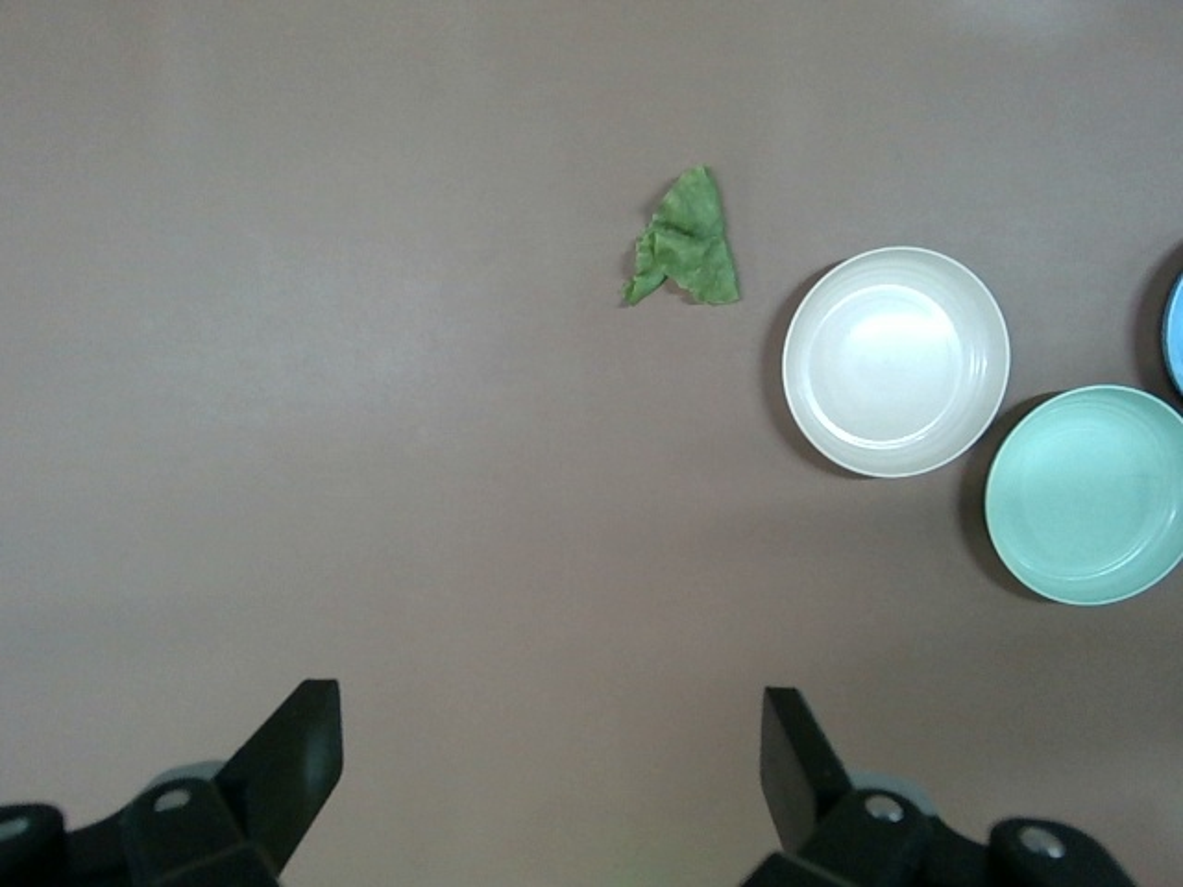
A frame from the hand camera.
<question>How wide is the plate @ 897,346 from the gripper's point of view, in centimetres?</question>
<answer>~19.6 cm.</answer>
